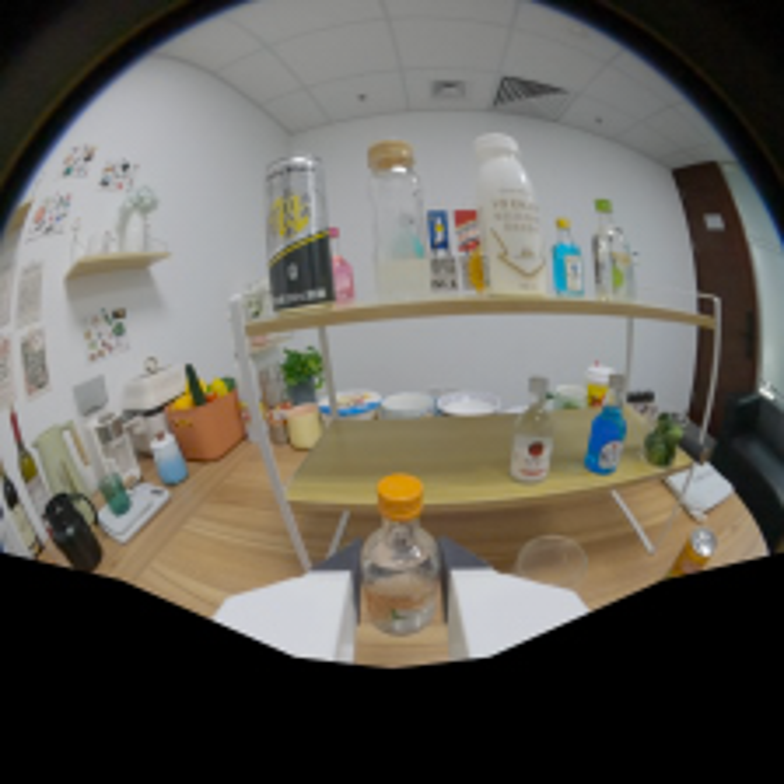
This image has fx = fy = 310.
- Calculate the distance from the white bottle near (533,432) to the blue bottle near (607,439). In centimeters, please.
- About 8.3cm apart.
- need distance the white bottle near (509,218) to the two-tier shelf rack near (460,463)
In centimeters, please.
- Close to 24.0cm.
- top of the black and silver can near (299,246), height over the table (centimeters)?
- Its top is 46.0cm up.
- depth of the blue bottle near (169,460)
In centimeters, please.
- That's 54.4cm.
